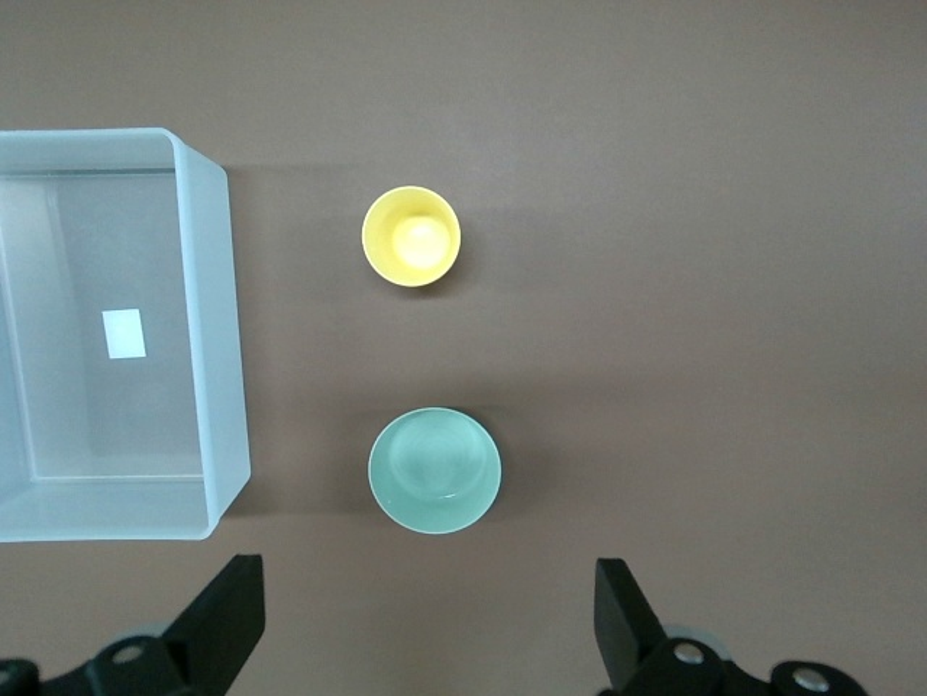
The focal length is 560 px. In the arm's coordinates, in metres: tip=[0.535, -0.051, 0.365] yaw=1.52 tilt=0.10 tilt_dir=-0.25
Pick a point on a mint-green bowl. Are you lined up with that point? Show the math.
Mint-green bowl: pixel (436, 464)
Where the gripper would land: (464, 347)
Gap right in the image ≈ -0.030 m
Gap up in the image ≈ -0.116 m
Image right, in the arm's axes = (cos(yaw), sin(yaw)) = (cos(1.52), sin(1.52)) = (0.051, 0.999)
Image up, in the arm's axes = (-sin(yaw), cos(yaw)) = (-0.999, 0.051)
Move = gap right × image right + gap up × image up = -0.030 × (0.051, 0.999) + (-0.116) × (-0.999, 0.051) = (0.114, -0.036) m
New position = tip + move = (0.535, -0.051) + (0.114, -0.036) = (0.649, -0.087) m
Distance to move = √(0.114² + (-0.036)²) = 0.120 m
Lined up (within 0.02 m)? 0.120 ≥ 0.02, so no
